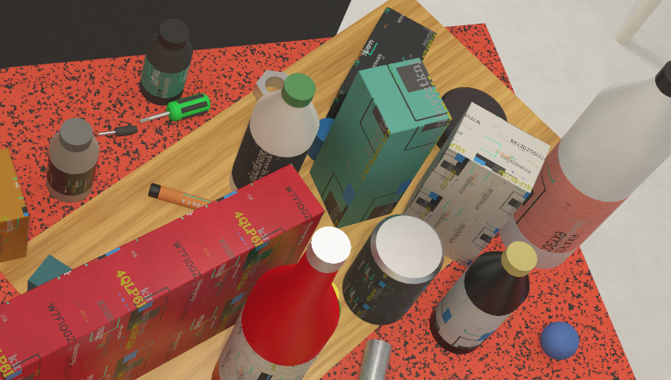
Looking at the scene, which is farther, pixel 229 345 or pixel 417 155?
pixel 417 155

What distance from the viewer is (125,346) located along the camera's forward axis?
94.9 cm

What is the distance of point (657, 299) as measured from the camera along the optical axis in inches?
80.64

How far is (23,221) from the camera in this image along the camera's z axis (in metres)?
1.021

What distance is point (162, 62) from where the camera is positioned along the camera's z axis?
3.771 feet

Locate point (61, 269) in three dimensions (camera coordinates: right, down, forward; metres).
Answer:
(-0.255, 0.074, 1.057)

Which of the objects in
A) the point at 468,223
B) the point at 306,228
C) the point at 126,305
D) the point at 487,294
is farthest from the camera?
the point at 468,223

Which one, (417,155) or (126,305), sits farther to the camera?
(417,155)

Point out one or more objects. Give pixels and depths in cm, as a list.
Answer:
- can [392, 269]: 106.0 cm
- bottle [72, 161]: 106.7 cm

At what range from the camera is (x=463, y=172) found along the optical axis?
3.584ft

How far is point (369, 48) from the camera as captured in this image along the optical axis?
122.0cm

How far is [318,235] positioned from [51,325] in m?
0.215

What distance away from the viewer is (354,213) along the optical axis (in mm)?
1174

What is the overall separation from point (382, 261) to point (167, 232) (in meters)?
0.231

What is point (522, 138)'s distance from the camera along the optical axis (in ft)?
3.612

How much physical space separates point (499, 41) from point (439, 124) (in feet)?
4.056

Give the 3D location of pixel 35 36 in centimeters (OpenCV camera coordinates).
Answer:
(-43.3, -22.2, 163.4)

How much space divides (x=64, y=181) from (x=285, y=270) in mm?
301
